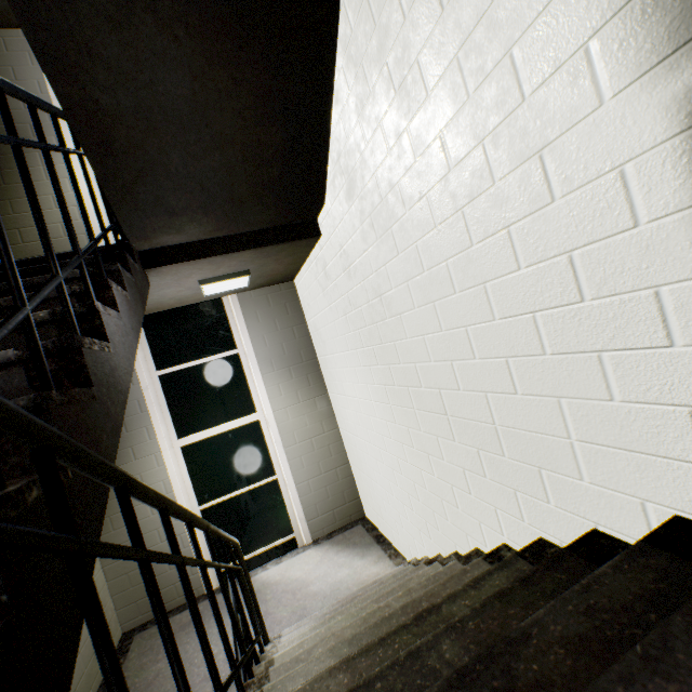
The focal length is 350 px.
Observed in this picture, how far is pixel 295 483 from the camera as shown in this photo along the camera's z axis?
14.7ft

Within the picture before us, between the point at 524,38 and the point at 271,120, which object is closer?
the point at 524,38

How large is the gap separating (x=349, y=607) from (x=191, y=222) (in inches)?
119

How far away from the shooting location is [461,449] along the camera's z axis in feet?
6.66

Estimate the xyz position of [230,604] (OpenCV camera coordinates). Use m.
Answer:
(-0.60, 1.34, 1.79)

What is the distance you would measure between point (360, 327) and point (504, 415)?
5.09 feet

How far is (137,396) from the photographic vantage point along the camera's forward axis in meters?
4.03

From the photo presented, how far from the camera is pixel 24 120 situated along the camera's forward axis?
12.8 ft

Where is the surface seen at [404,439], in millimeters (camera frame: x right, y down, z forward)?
(469, 745, 2756)

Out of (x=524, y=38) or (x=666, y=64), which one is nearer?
(x=666, y=64)

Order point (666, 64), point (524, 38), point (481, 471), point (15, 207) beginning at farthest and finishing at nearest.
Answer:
1. point (15, 207)
2. point (481, 471)
3. point (524, 38)
4. point (666, 64)

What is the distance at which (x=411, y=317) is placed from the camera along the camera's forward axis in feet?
6.98

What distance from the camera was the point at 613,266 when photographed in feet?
3.28

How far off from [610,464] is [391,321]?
145 centimetres

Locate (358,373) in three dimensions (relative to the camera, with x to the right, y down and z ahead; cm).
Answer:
(12, 27, 334)

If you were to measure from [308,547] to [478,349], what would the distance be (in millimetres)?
3876

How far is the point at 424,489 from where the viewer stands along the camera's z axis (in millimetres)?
2684

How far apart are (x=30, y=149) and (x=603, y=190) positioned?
5.48 meters

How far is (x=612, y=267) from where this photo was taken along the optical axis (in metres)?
1.00

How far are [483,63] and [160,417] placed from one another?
437 centimetres

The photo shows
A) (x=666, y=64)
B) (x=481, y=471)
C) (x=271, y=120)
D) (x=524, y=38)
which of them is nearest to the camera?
(x=666, y=64)

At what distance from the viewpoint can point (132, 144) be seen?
2000 millimetres

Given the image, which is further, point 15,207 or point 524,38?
point 15,207
